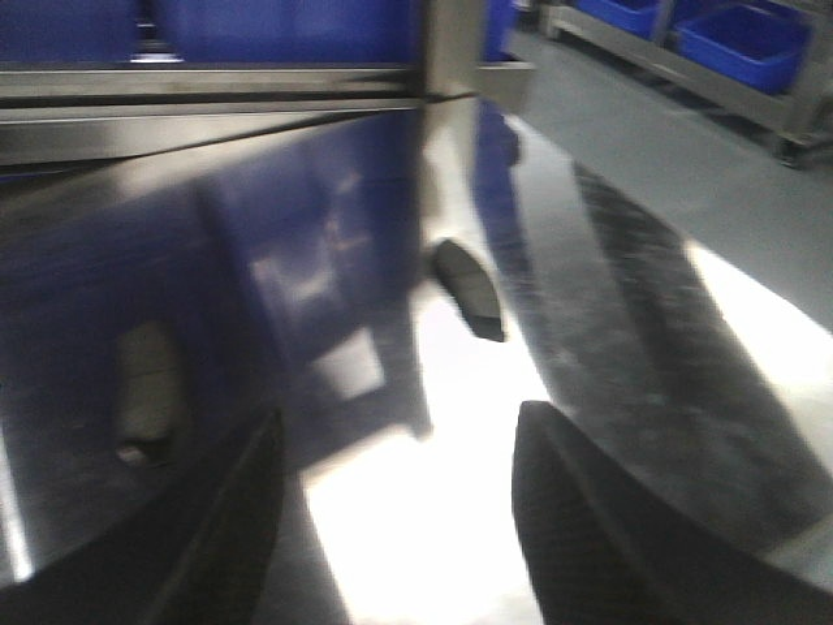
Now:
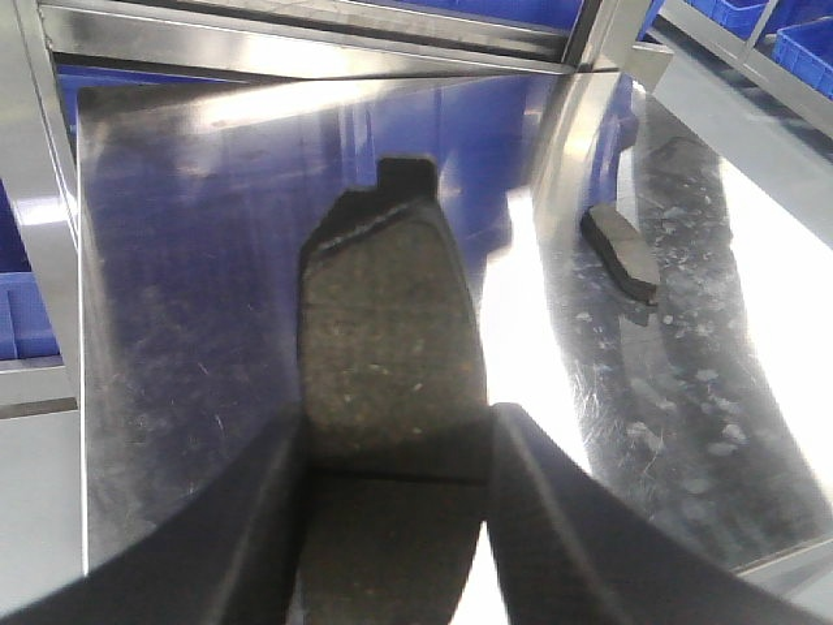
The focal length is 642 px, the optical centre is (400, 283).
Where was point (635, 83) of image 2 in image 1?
[489, 104]
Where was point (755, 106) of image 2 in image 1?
[675, 101]
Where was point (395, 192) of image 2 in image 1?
moved
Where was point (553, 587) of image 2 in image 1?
on the gripper
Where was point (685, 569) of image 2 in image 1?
on the gripper
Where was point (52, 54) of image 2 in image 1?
out of view
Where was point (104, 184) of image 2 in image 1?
out of view
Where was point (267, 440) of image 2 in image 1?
on the gripper
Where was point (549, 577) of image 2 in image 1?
on the gripper
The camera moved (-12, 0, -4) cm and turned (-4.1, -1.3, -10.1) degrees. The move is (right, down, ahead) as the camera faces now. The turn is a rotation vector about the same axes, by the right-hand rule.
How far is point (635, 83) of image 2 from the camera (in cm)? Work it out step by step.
Match in image 1: (489, 104)
Lens distortion: small
With the camera's turn undone = (489, 104) rotated by (4.1, 1.3, 10.1) degrees = (541, 73)
Disparity in x = 541 - 635 = -94 px
Pixels from centre = 541 - 400 = 141 px
Depth = (focal length * move right - pixels from centre * move ahead) / disparity = (642 * (-12) - 141 * (-4)) / (-94) = (-7704 - (-564)) / (-94) = -7140 / (-94) = 76.0 cm
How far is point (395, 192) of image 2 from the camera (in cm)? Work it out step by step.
Match in image 1: it moved, so can't triangulate
Estimated depth: about 10.6 cm
